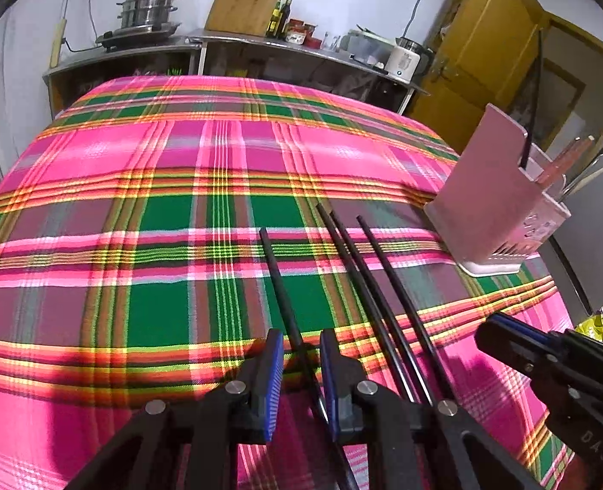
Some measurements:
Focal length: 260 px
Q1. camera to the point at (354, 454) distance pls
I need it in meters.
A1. 0.099 m.

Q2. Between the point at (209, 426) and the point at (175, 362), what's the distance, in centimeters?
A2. 6.3 cm.

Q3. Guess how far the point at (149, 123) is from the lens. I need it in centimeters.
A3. 23.9 cm.

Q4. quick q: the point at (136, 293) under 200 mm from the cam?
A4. Yes.

